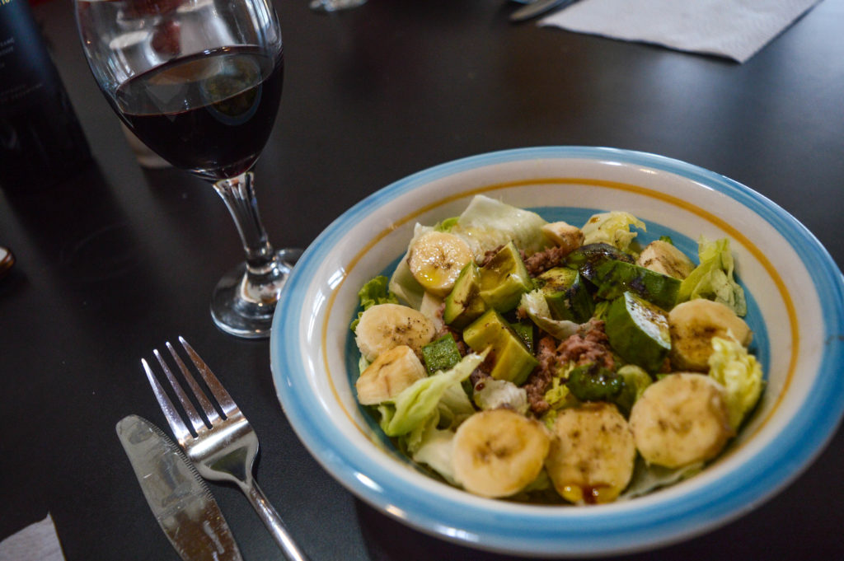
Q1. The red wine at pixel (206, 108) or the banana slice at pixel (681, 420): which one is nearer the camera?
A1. banana slice

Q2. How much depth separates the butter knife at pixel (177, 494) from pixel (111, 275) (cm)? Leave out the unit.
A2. 15.7

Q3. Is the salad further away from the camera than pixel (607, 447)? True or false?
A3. true

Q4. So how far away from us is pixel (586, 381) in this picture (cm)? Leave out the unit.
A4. 28.9

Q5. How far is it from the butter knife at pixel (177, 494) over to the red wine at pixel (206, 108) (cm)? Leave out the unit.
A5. 16.6

